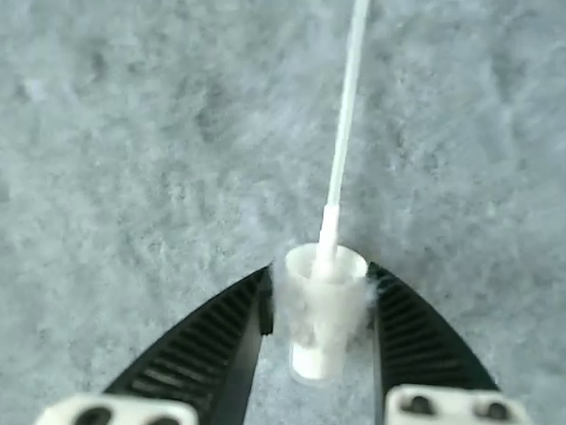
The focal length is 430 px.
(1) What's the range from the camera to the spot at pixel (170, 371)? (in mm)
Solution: 89mm.
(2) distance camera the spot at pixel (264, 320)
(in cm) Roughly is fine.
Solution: 12cm.
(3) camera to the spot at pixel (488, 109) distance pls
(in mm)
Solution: 108mm.
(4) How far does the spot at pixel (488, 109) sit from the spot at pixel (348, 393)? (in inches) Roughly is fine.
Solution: 4in.
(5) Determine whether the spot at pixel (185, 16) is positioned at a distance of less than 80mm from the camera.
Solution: No.
